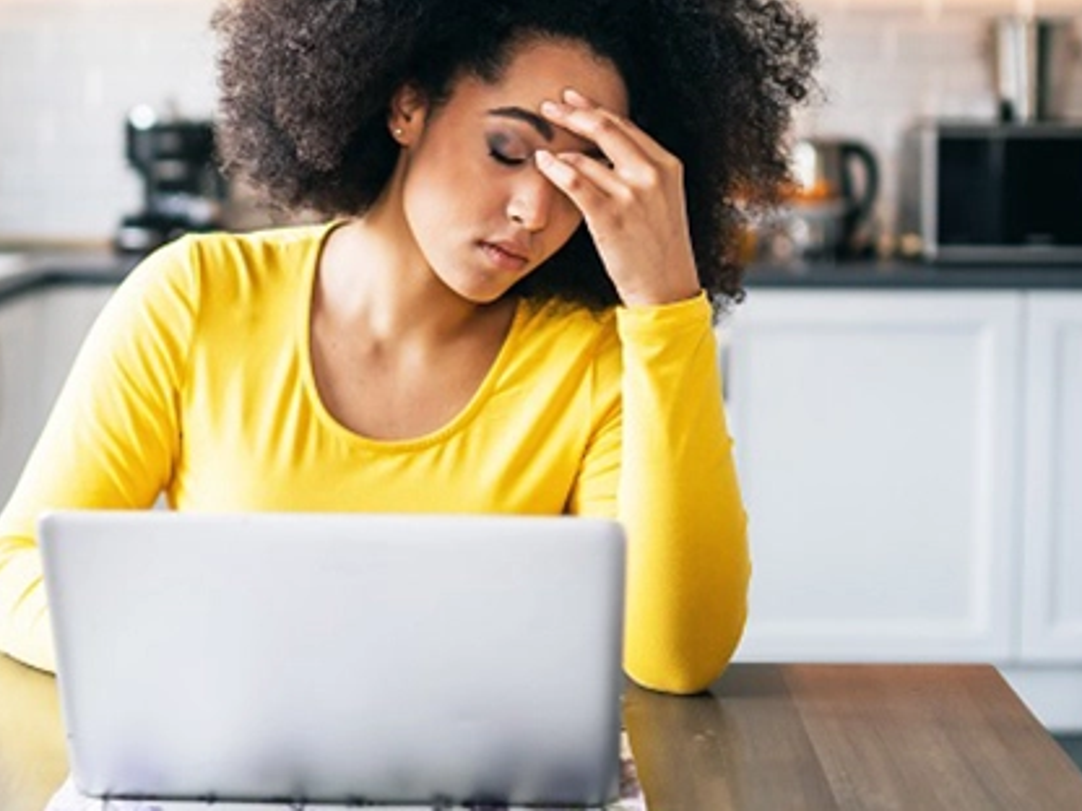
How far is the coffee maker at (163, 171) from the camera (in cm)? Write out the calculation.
Edge pixels: (141, 105), (141, 256)
True size: about 30.9 cm
Apparent size = 256 - 105 = 151 px
Focal length: about 2230 px
Depth = focal length * true size / apparent size = 2230 * 30.9 / 151 = 456.3 cm
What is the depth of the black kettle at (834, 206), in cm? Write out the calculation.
Edge pixels: (834, 137), (834, 260)
True size: about 24.9 cm
Apparent size = 260 - 137 = 123 px
Depth = focal length * true size / apparent size = 2230 * 24.9 / 123 = 451.4 cm
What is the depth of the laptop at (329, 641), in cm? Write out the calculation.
Edge pixels: (56, 655), (619, 663)
True size: about 29.4 cm
Apparent size = sqrt((619 - 56)^2 + (663 - 655)^2) = 563 px
Depth = focal length * true size / apparent size = 2230 * 29.4 / 563 = 116.5 cm
